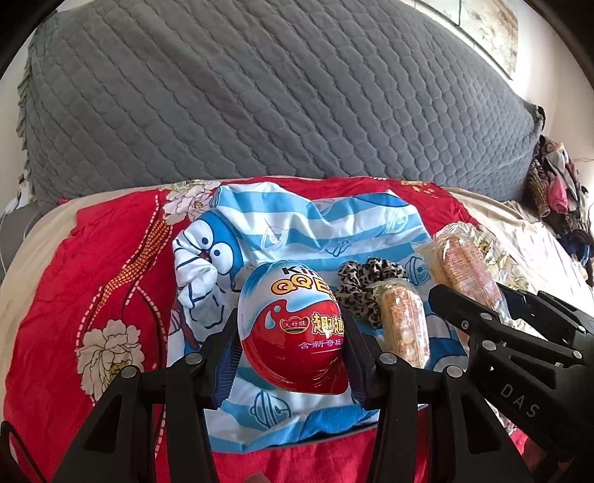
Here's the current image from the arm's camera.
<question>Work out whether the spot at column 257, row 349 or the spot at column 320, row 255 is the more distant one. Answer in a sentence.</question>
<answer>As for the spot at column 257, row 349 and the spot at column 320, row 255, the farther away is the spot at column 320, row 255.</answer>
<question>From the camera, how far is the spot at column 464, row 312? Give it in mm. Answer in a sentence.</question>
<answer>The spot at column 464, row 312 has a depth from the camera of 95mm.</answer>
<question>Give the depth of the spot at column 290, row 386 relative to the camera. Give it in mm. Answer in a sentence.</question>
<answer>The camera depth at the spot at column 290, row 386 is 88mm.</answer>
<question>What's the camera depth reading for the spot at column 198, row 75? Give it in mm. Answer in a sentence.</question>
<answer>Along the camera's viewing axis, the spot at column 198, row 75 is 309mm out.</answer>
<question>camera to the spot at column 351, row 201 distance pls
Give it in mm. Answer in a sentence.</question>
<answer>From the lens, the spot at column 351, row 201 is about 257mm away.</answer>
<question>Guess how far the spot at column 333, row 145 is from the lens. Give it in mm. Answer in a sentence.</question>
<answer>The range from the camera to the spot at column 333, row 145 is 467mm.</answer>
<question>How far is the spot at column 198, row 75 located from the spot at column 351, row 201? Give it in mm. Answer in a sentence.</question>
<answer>A straight line from the spot at column 198, row 75 to the spot at column 351, row 201 would be 375mm long.</answer>
